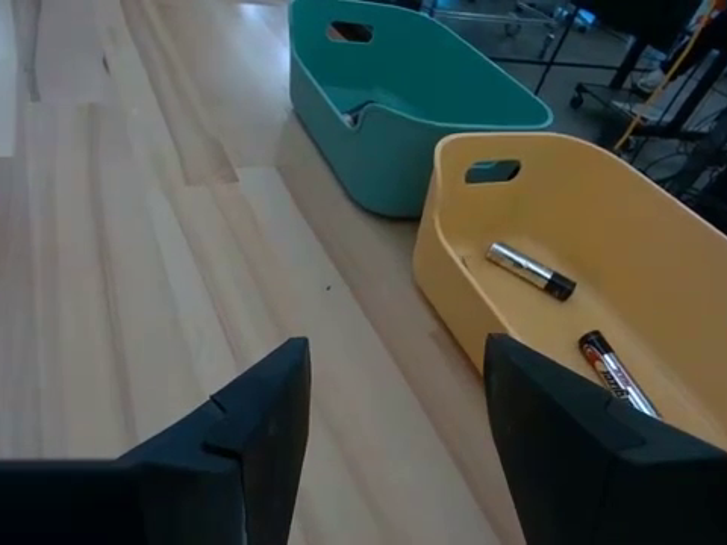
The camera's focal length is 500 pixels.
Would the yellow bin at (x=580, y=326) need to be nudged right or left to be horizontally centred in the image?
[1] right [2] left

2

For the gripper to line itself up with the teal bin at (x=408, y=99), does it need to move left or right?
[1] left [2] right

2

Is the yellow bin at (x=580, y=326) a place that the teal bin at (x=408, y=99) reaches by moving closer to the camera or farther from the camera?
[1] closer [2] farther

1

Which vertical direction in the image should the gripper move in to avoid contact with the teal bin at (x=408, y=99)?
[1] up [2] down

2

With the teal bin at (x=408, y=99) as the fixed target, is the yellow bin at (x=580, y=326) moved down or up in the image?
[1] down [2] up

2

